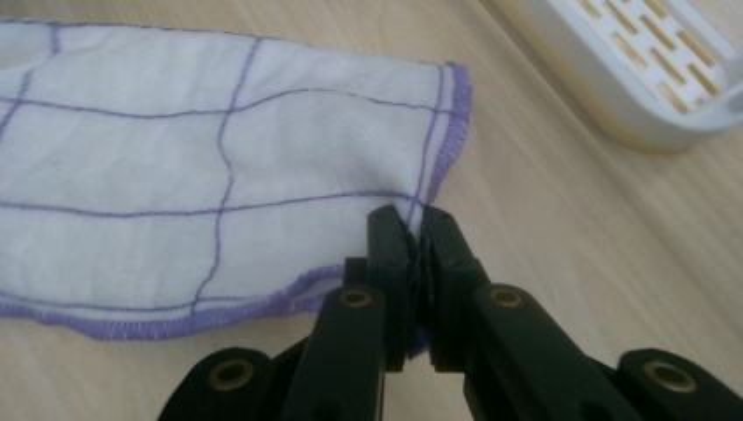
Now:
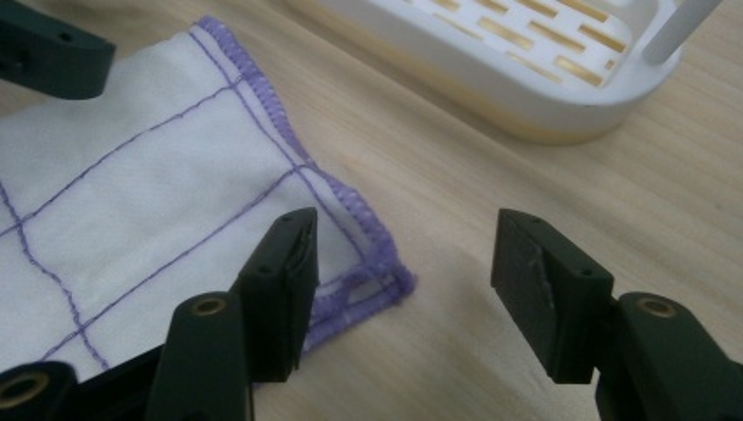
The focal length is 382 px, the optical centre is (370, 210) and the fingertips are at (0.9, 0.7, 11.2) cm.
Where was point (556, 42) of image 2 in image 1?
[665, 71]
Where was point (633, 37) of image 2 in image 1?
[727, 86]
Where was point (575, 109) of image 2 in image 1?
[661, 125]
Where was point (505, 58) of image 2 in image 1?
[623, 70]
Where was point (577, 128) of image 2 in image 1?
[655, 140]
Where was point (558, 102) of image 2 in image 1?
[651, 116]
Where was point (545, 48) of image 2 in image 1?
[655, 72]
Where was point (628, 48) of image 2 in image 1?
[719, 93]
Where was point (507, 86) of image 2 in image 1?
[616, 91]
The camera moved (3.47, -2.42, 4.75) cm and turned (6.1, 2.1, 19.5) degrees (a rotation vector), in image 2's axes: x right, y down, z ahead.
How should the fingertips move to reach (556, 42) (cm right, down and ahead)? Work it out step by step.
Same point in image 1: (665, 71)
Lens distortion: small
Without the rotation = (665, 71) rotated by (-6.1, -2.1, -19.5) degrees = (580, 37)
Disparity in x = 580 - 556 = 24 px
Pixels from centre = 580 - 370 = 210 px
Depth = (focal length × move right - pixels from centre × move ahead) / disparity = (382 × 3.47 - 210 × 4.75) / 24 = (1325.54 - 997.5) / 24 = 328.04 / 24 = 13.7 cm
Right of the camera = (x - centre x) × depth / focal length = (556 - 370) × 13.7 / 382 = 6.7 cm
Down from the camera = (y - centre y) × depth / focal length = (42 - 210) × 13.7 / 382 = -6.0 cm
From the fingertips = (right, down, depth) - fingertips = (6.7, -6.0, 13.7) - (0.9, 0.7, 11.2) = (5.8, -6.7, 2.5) cm
If I closed now, would that point be between the fingertips? no
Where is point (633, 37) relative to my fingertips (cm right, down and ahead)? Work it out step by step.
Same point in image 1: (727, 86)
Lens distortion: small
Without the rotation = (727, 86) rotated by (-6.1, -2.1, -19.5) degrees = (638, 31)
Disparity in y = 31 - 37 = -6 px, too small to triangulate
Estimated depth ≈ 13.3 cm
Right of the camera = (x - centre x) × depth / focal length = (633 - 370) × 13.3 / 382 = 9.2 cm
Down from the camera = (y - centre y) × depth / focal length = (37 - 210) × 13.3 / 382 = -6.0 cm
From the fingertips = (right, down, depth) - fingertips = (9.2, -6.0, 13.3) - (0.9, 0.7, 11.2) = (8.3, -6.7, 2.1) cm
If I closed now, would that point be between the fingertips? no
